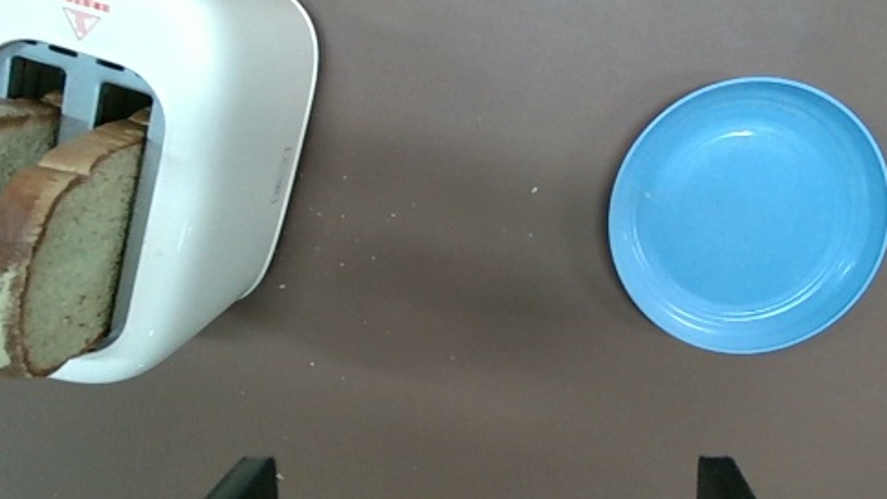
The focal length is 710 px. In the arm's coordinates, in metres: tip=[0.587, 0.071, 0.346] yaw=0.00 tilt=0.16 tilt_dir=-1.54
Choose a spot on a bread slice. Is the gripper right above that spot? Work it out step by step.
Bread slice: at (50, 263)
Spot straight below the gripper: (518, 168)
Error right in the picture ≈ -0.192 m
Error up in the picture ≈ 0.008 m (measured parallel to the ground, though from here the point appears below the landing spot)
Picture right, in the arm's axes = (cos(yaw), sin(yaw)) = (cos(0.00), sin(0.00)) = (1.000, 0.000)
Picture up, in the arm's axes = (-sin(yaw), cos(yaw)) = (0.000, 1.000)
Move = error right × picture right + error up × picture up = -0.192 × (1.000, 0.000) + 0.008 × (0.000, 1.000) = (-0.192, 0.008) m
New position = tip + move = (0.587, 0.071) + (-0.192, 0.008) = (0.395, 0.079) m
Distance to move = √((-0.192)² + 0.008²) = 0.192 m
Lined up (within 0.02 m)? 0.192 ≥ 0.02, so no
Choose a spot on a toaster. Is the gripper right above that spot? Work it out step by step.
Toaster: at (129, 28)
Spot straight below the gripper: (518, 168)
Error right in the picture ≈ -0.176 m
Error up in the picture ≈ 0.102 m
Picture right, in the arm's axes = (cos(yaw), sin(yaw)) = (cos(0.00), sin(0.00)) = (1.000, 0.000)
Picture up, in the arm's axes = (-sin(yaw), cos(yaw)) = (0.000, 1.000)
Move = error right × picture right + error up × picture up = -0.176 × (1.000, 0.000) + 0.102 × (0.000, 1.000) = (-0.176, 0.102) m
New position = tip + move = (0.587, 0.071) + (-0.176, 0.102) = (0.411, 0.173) m
Distance to move = √((-0.176)² + 0.102²) = 0.203 m
Lined up (within 0.02 m)? 0.203 ≥ 0.02, so no
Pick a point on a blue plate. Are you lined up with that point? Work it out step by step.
Blue plate: at (752, 217)
Spot straight below the gripper: (518, 168)
Error right in the picture ≈ 0.169 m
Error up in the picture ≈ -0.038 m
Picture right, in the arm's axes = (cos(yaw), sin(yaw)) = (cos(0.00), sin(0.00)) = (1.000, 0.000)
Picture up, in the arm's axes = (-sin(yaw), cos(yaw)) = (0.000, 1.000)
Move = error right × picture right + error up × picture up = 0.169 × (1.000, 0.000) + (-0.038) × (0.000, 1.000) = (0.169, -0.038) m
New position = tip + move = (0.587, 0.071) + (0.169, -0.038) = (0.756, 0.033) m
Distance to move = √(0.169² + (-0.038)²) = 0.173 m
Lined up (within 0.02 m)? 0.173 ≥ 0.02, so no
